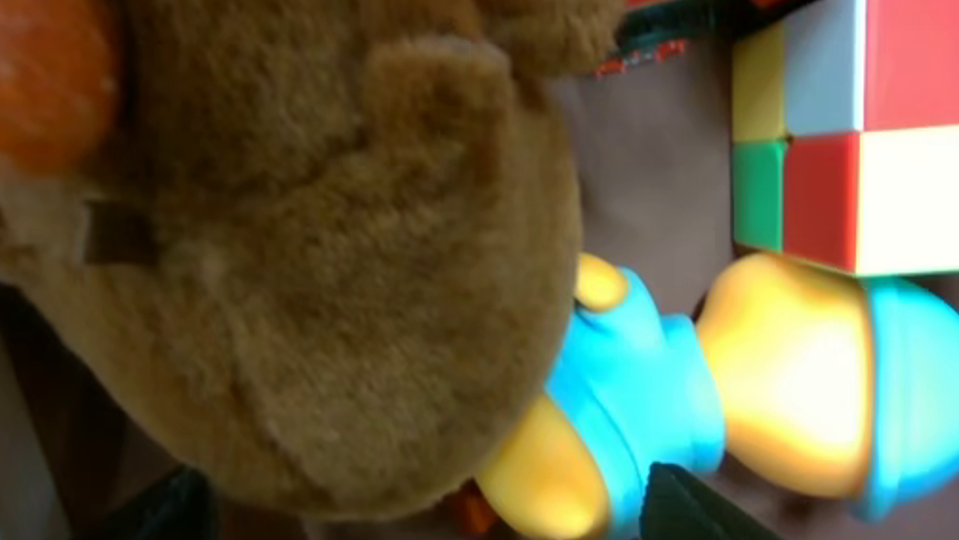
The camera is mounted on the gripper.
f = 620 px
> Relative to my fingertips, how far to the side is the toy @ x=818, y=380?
0.074 meters to the right, approximately.
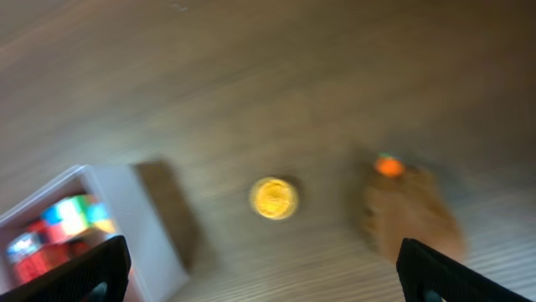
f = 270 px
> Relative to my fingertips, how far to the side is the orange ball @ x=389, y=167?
0.139 meters to the right, approximately.
